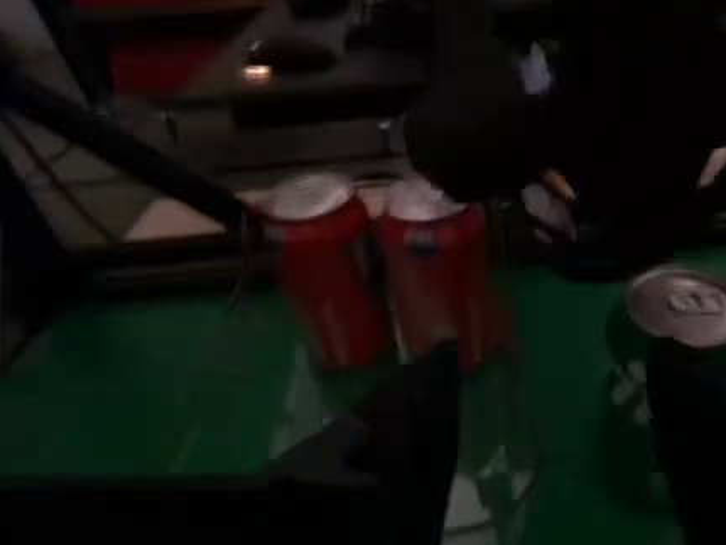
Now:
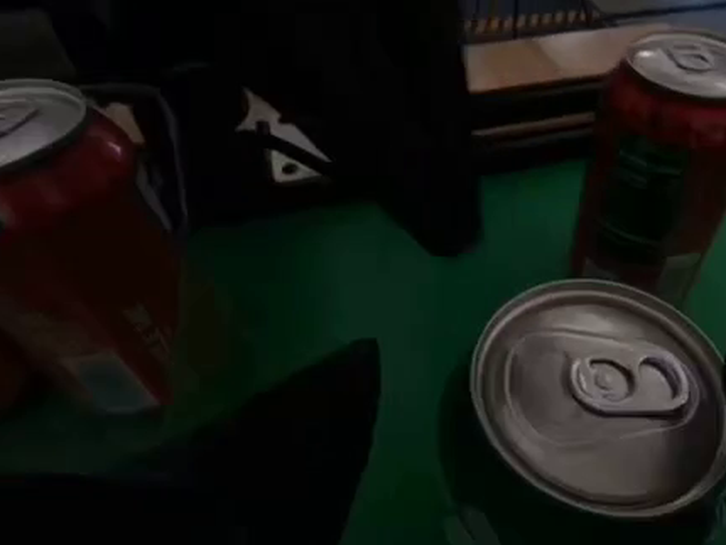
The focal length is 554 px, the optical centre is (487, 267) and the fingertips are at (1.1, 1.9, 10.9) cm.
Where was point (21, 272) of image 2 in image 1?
[434, 273]
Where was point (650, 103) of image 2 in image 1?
out of view
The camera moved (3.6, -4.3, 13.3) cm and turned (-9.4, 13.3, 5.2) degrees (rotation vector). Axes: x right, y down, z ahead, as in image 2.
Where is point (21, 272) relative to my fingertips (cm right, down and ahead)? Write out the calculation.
Same point in image 1: (434, 273)
Lens distortion: small
Without the rotation = (434, 273) rotated by (9.4, -13.3, -5.2) degrees = (294, 190)
Shift in x = 294 − 21 = 273 px
Pixels from centre = 294 − 487 = -193 px
Depth = (focal length × move right − pixels from centre × move ahead) / shift = (554 × 3.6 − (-193) × 13.3) / 273 = (1994.4 − (-2566.9)) / 273 = 4561.3 / 273 = 16.7 cm
Right of the camera ≈ -14.3 cm
Down from the camera ≈ 0.1 cm
From the fingertips = (right, down, depth) − fingertips = (-14.3, 0.1, 16.7) − (1.1, 1.9, 10.9) = (-15.4, -1.8, 5.8) cm
Between the fingers? no
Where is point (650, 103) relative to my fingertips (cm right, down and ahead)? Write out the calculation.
Same point in image 1: out of view, so can't triangulate
Depth by eye ≈ 20.7 cm
Right of the camera = (x − centre x) × depth / focal length = (650 − 487) × 20.7 / 554 = 6.1 cm
Down from the camera = (y − centre y) × depth / focal length = (103 − 267) × 20.7 / 554 = -6.1 cm
From the fingertips = (right, down, depth) − fingertips = (6.1, -6.1, 20.7) − (1.1, 1.9, 10.9) = (5.0, -8.0, 9.8) cm
Between the fingers? no
